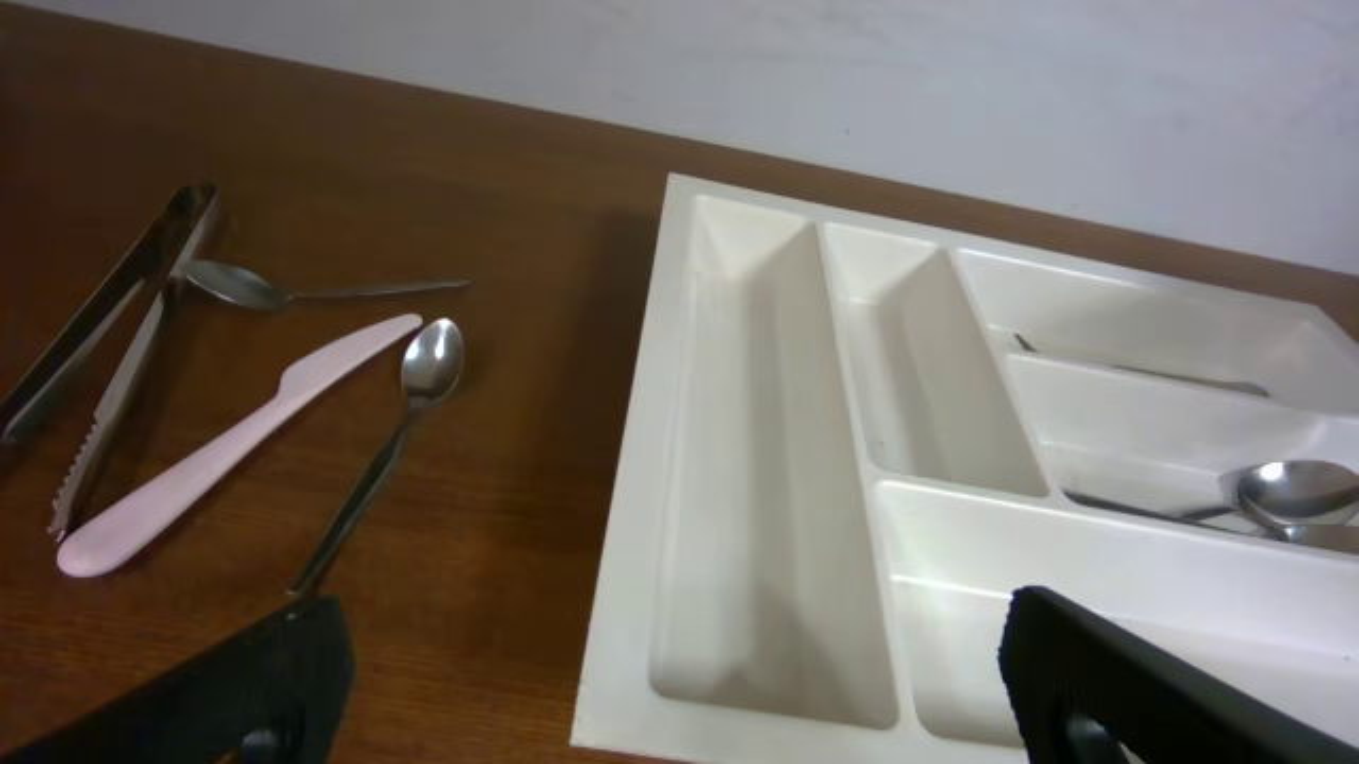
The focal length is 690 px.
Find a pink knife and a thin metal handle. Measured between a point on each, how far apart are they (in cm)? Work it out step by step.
Pink knife: pixel (119, 531), depth ≈ 23.1 cm
Thin metal handle: pixel (379, 467), depth ≈ 27.8 cm
Offset across the image ≈ 7.0 cm
Depth offset = 27.8 − 23.1 = 4.7 cm
Straight-line distance = √(offset across the image² + depth offset²) = √(7.0² + 4.7²) = 8.4 cm
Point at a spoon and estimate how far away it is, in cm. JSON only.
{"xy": [432, 363], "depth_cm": 30.7}
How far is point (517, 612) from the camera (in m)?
0.24
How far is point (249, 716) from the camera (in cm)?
7.4
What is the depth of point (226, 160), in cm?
42.7
